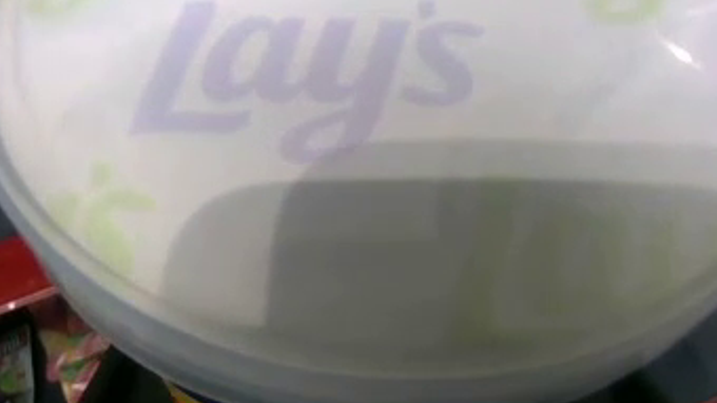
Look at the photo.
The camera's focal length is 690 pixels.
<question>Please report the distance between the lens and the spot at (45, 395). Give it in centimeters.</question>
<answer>73.3 cm</answer>
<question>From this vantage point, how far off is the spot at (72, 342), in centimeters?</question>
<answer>75.1 cm</answer>
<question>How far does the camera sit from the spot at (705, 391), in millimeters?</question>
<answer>1152 mm</answer>
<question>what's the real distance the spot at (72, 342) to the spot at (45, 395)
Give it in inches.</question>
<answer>2.6 in</answer>
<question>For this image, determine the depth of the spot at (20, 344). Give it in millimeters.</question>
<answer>776 mm</answer>
